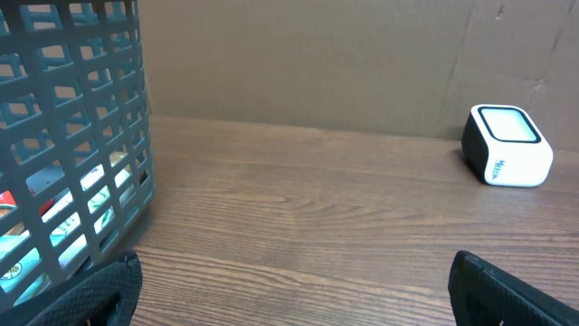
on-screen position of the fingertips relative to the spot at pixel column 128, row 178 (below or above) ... below
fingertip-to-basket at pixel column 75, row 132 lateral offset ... left: 6 inches
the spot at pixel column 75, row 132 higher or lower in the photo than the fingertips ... higher
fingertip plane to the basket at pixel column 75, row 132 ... 5 inches
